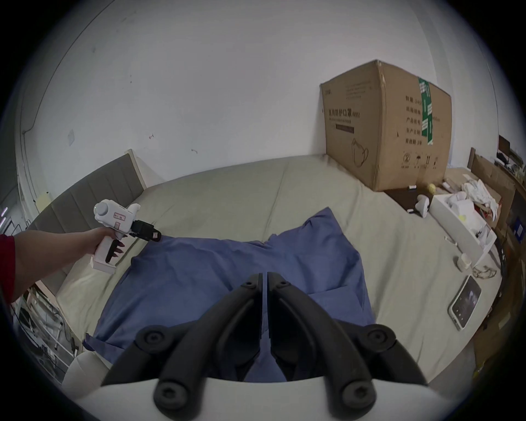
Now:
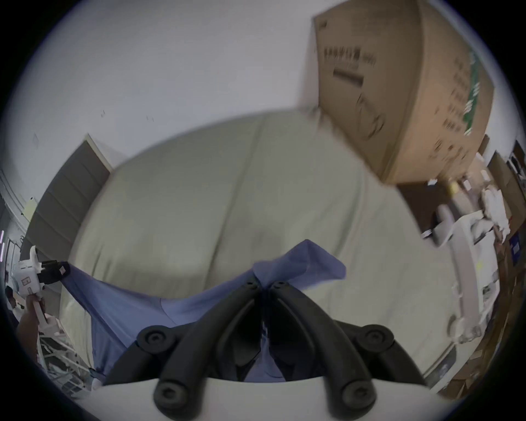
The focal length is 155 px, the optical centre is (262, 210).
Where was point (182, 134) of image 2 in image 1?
[219, 168]
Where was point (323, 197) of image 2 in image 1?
[335, 198]
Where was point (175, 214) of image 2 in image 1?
[229, 209]
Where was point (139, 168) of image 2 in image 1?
[180, 187]
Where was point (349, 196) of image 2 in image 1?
[351, 197]
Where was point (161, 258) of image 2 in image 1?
[219, 233]
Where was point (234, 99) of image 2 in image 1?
[264, 145]
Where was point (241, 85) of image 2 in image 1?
[270, 135]
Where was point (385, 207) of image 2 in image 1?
[376, 201]
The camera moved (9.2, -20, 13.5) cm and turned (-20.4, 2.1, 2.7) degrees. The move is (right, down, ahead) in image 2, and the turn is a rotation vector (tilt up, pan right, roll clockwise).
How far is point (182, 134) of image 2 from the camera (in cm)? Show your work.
Match in image 1: (219, 168)
Lens distortion: too large to triangulate
Estimated depth ≈ 75.1 cm
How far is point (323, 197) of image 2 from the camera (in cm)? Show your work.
Match in image 1: (335, 198)
Lens distortion: small
Without the rotation = (335, 198) rotated by (20.4, -2.1, -2.7) degrees = (333, 135)
Disparity in y = 135 - 197 = -62 px
Pixels from centre = 135 - 210 = -75 px
Depth = (focal length · move down - pixels from centre · move ahead) / disparity = (155 · (-20) - (-75) · 13.5) / (-62) = (-3100 - (-1012.5)) / (-62) = -2087.5 / (-62) = 33.7 cm
